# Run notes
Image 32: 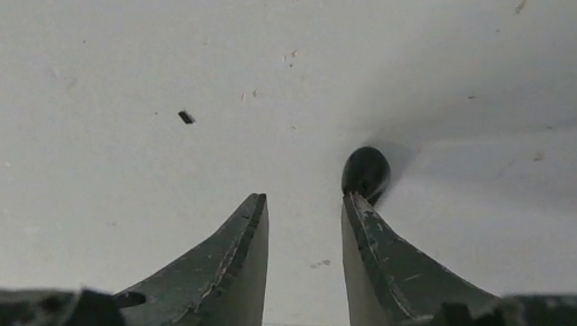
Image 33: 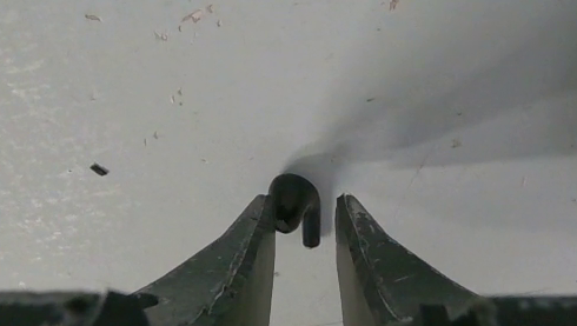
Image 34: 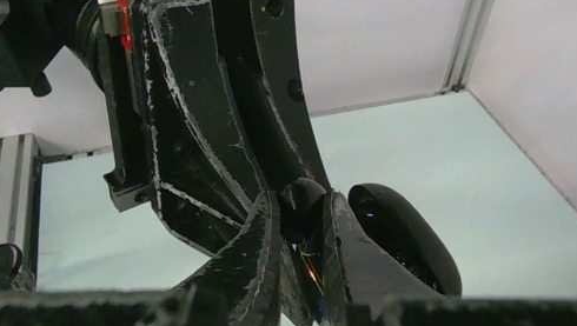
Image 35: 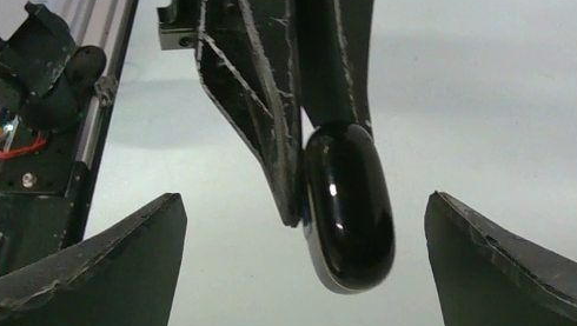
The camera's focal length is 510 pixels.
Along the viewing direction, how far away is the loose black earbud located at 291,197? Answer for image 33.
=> 161 millimetres
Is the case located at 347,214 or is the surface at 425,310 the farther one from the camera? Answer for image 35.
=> the surface at 425,310
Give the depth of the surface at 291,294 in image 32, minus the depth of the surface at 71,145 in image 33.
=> 29 millimetres
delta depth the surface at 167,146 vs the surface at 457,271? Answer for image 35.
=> 451 millimetres
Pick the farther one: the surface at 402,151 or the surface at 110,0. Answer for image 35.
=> the surface at 110,0
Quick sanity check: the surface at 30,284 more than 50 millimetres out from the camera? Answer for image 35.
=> yep
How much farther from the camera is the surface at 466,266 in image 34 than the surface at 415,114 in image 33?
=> 484 millimetres
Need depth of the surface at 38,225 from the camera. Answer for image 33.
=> 188 millimetres
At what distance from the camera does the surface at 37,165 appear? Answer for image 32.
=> 187 millimetres
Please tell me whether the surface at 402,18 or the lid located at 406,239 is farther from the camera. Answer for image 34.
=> the surface at 402,18
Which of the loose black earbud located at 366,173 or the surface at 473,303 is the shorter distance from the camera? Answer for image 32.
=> the surface at 473,303
